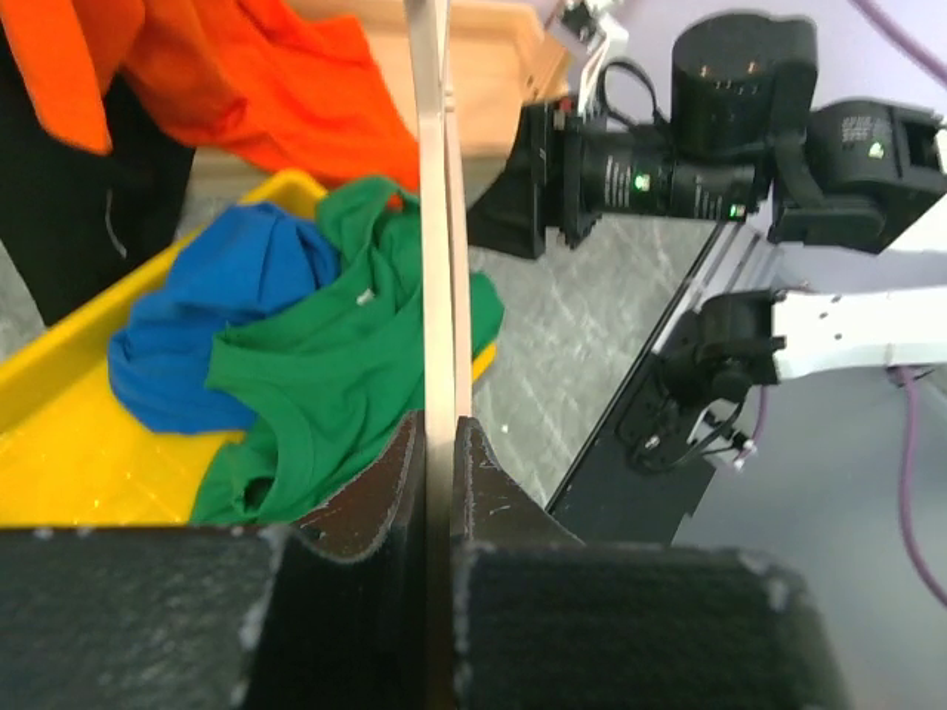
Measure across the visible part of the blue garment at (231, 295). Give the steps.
Physical size ≈ 19.6 cm
Opposite edges: (153, 429), (281, 211)
Apparent size = √((281 - 153)² + (429 - 211)²) = 253 px
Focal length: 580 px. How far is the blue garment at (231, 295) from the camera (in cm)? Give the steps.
Depth = focal length × physical size / apparent size = 580 × 19.6 / 253 = 44.9 cm
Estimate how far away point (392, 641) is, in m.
0.060
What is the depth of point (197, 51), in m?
0.415
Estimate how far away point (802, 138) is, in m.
0.317
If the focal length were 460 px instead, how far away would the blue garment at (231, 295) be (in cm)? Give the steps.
Depth = focal length × physical size / apparent size = 460 × 19.6 / 253 = 35.6 cm
